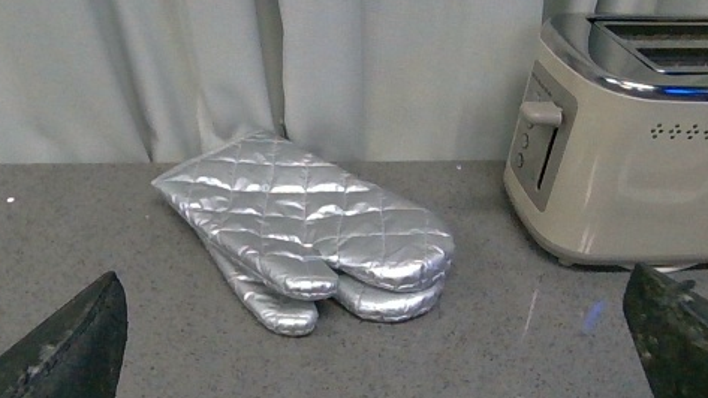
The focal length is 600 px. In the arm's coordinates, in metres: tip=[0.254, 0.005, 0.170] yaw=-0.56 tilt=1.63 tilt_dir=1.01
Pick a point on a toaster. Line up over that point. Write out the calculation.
Toaster: at (650, 151)
Where the gripper would land: below the image
Gap right in the image: about 0.254 m
Gap up in the image: about 0.331 m
Image right, in the arm's axes = (cos(yaw), sin(yaw)) = (cos(-0.56), sin(-0.56)) = (0.847, -0.531)
Image up, in the arm's axes = (-sin(yaw), cos(yaw)) = (0.531, 0.847)
Move = gap right * image right + gap up * image up = 0.254 * (0.847, -0.531) + 0.331 * (0.531, 0.847) = (0.391, 0.145) m
Goal = tip + move = (0.254, 0.005) + (0.391, 0.145) = (0.645, 0.150) m
Length of the move = sqrt(0.391^2 + 0.145^2) = 0.417 m
Lined up before the move (within 0.02 m)? 0.417 >= 0.02, so no
